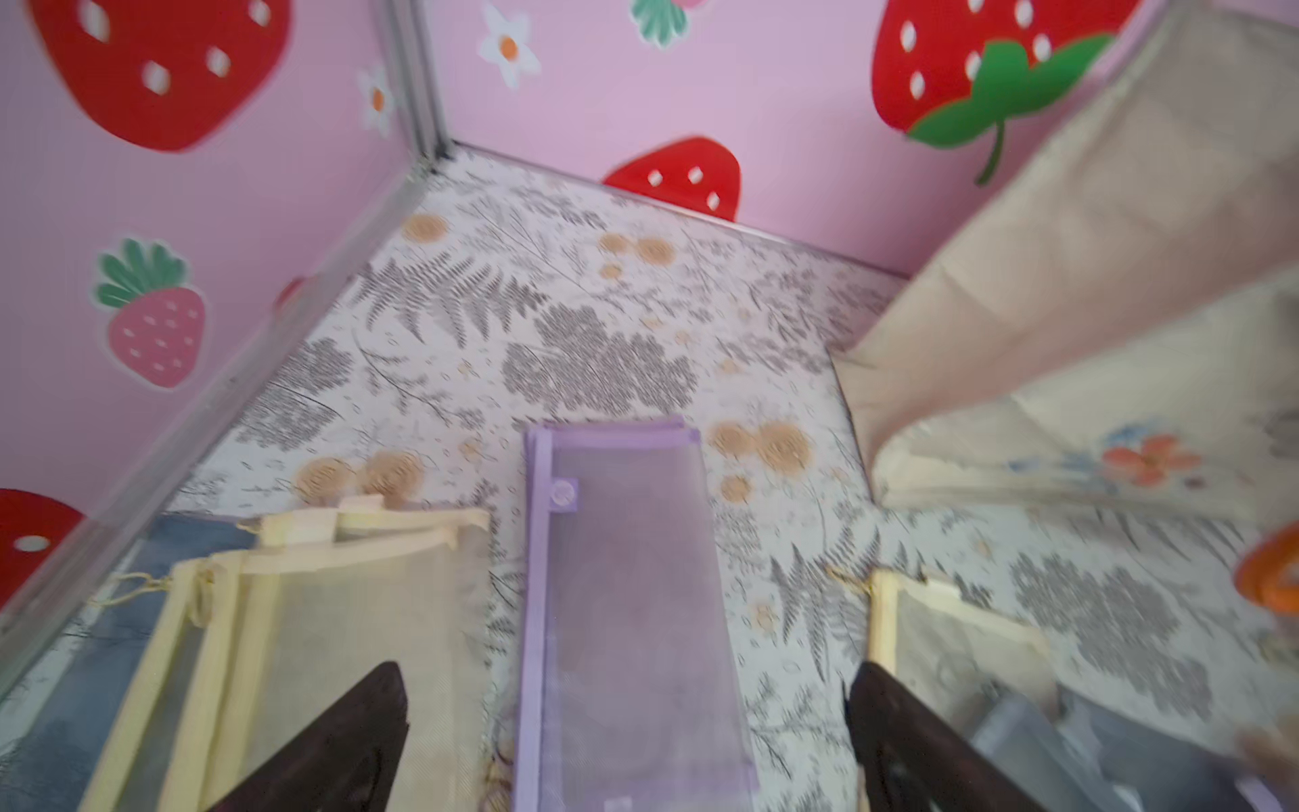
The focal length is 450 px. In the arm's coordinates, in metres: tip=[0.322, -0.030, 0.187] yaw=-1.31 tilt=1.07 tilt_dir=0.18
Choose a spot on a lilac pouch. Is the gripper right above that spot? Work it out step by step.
Lilac pouch: pixel (633, 731)
Where the gripper would land: (589, 722)
Error right in the image ≈ 0.024 m
Error up in the image ≈ -0.004 m
Image right, in the arm's axes = (cos(yaw), sin(yaw)) = (cos(-1.31), sin(-1.31)) = (0.258, -0.966)
Image up, in the arm's axes = (-sin(yaw), cos(yaw)) = (0.966, 0.258)
Move = error right × image right + error up × image up = 0.024 × (0.258, -0.966) + (-0.004) × (0.966, 0.258) = (0.002, -0.024) m
Goal = tip + move = (0.322, -0.030) + (0.002, -0.024) = (0.324, -0.054) m
Distance to move = √(0.002² + (-0.024)²) = 0.024 m
Lined up (within 0.02 m)? 0.024 ≥ 0.02, so no
